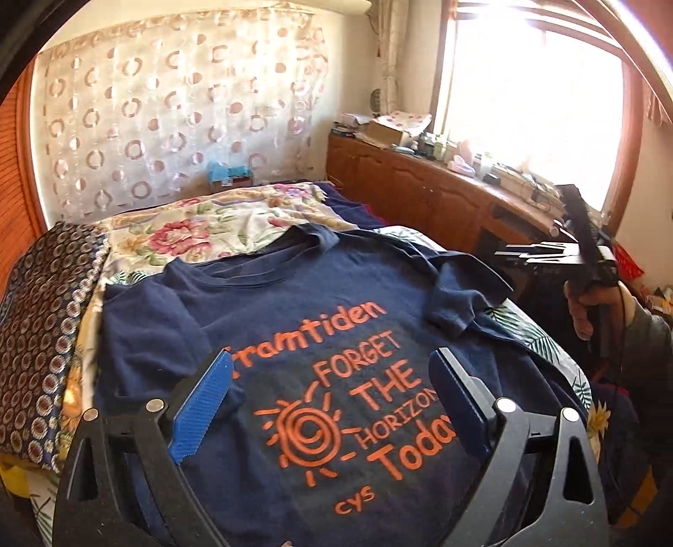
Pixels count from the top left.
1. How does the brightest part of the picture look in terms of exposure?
The area at the upper right is overexposed and washed out to white by strong daylight.
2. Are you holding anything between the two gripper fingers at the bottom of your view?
No, your gripper fingers are wide apart and nothing is gripped between them.
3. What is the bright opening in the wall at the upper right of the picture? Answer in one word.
Window
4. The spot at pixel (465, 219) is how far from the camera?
1.21 m or so.
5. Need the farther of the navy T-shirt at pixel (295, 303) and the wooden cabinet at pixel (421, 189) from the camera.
The wooden cabinet.
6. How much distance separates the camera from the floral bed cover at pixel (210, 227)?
It's roughly 0.92 m from the lens.
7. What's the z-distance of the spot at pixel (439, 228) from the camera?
1.36 m, roughly.
